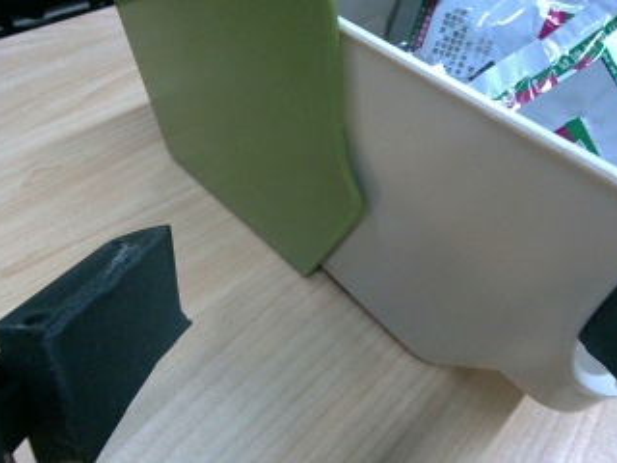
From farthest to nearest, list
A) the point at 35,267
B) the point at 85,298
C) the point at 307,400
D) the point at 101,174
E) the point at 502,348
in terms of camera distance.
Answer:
the point at 101,174 → the point at 35,267 → the point at 307,400 → the point at 502,348 → the point at 85,298

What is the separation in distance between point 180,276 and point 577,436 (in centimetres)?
16.9

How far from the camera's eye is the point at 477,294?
0.10 m

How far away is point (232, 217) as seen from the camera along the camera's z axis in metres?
0.21

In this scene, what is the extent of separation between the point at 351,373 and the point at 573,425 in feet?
0.27

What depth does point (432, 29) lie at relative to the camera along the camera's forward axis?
6.86 inches

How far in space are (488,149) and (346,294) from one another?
0.386ft

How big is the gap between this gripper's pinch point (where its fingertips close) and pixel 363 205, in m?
0.02

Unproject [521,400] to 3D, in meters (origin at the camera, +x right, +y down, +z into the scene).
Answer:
(0.079, 0.063, 0.150)

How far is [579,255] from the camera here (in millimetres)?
71

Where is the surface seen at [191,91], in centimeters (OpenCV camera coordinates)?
(-4.7, -5.6, 17.1)

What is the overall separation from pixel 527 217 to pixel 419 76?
33mm

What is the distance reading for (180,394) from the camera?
0.518ft

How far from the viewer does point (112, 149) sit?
0.25 meters

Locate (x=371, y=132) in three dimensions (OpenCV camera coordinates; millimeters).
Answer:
(15, -23, 97)

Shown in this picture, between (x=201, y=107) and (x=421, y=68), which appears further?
(x=201, y=107)

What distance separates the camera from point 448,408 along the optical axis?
5.89 inches

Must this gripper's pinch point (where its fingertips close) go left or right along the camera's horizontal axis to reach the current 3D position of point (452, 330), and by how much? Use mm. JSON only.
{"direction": "right", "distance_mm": 25}

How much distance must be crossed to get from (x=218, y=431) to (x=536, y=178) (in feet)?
0.44

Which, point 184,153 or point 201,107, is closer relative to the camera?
point 201,107

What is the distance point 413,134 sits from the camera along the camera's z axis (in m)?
0.09

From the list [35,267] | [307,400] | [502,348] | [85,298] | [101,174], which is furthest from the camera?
[101,174]

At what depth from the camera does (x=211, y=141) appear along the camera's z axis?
18.4 centimetres

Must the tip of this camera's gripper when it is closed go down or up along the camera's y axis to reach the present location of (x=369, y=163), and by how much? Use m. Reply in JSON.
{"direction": "up", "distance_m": 0.024}

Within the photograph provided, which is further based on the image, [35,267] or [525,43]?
[35,267]

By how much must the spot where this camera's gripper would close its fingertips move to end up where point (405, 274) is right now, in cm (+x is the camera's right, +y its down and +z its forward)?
(1.2, 0.7, 1.2)

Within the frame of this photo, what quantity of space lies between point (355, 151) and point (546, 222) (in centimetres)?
5.8
